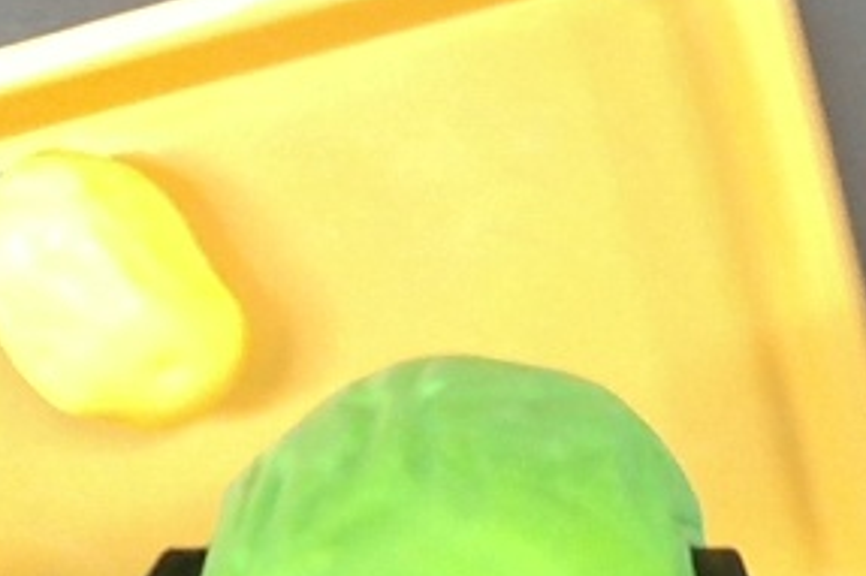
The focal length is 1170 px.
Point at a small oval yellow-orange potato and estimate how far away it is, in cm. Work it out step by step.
Pixel: (110, 309)
Endpoints: (16, 163), (179, 417)
Size in pixels = √((179 − 16)² + (417 − 163)²) = 302 px
Actual size ≈ 8.5 cm
Depth = focal length × actual size ÷ size in pixels = 1170 × 8.5 ÷ 302 = 32.9 cm
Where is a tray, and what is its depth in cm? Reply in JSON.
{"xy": [517, 134], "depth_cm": 36.8}
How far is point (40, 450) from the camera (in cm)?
37.1
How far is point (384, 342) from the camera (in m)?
0.371
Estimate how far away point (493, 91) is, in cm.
36.7
